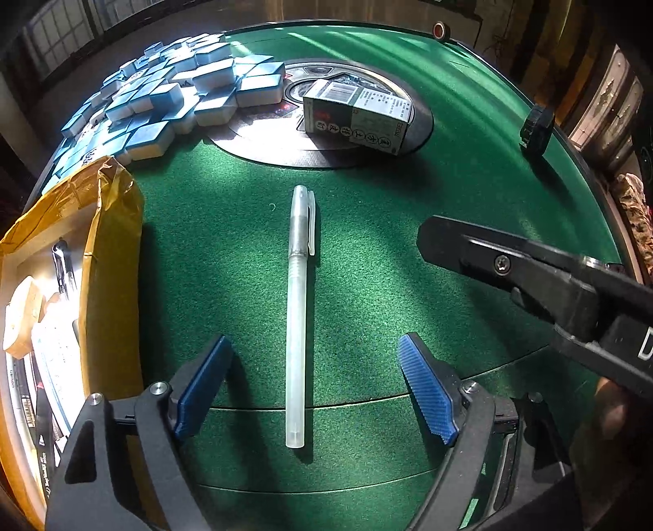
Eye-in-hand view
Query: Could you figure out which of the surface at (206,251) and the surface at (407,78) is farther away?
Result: The surface at (407,78).
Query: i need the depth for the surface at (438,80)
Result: 0.242 metres.
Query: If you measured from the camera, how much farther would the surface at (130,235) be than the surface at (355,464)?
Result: 0.023 metres.
